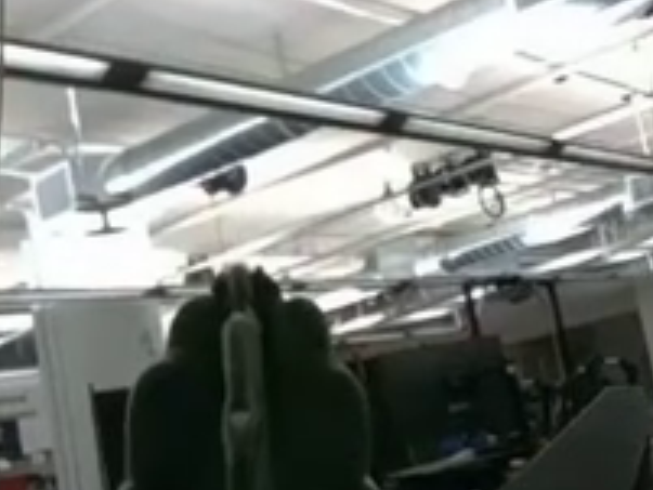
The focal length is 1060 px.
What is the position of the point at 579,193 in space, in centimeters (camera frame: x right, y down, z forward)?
(129.4, -27.0, 531.2)

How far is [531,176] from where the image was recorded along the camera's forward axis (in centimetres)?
538.5

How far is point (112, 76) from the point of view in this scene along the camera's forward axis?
3973mm

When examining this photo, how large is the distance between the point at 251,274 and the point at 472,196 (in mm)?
5240

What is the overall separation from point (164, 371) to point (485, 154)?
5222 mm

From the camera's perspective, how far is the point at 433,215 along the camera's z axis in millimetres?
5489

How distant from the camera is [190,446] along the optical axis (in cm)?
25.7

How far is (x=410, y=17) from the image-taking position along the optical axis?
4.493 meters

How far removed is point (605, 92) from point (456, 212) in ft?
3.235

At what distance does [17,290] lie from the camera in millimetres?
5690

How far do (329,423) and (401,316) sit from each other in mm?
5174

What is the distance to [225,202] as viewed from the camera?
5767 mm

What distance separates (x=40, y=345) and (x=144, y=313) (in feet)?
1.597

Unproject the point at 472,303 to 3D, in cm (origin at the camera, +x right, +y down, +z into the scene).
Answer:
(73.1, 29.2, 526.3)

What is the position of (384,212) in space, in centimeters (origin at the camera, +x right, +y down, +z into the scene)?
(31.8, -16.8, 555.9)

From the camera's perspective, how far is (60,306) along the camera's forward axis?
5.634 m

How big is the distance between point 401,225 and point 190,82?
1.690 metres

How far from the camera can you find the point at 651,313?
16.626 feet
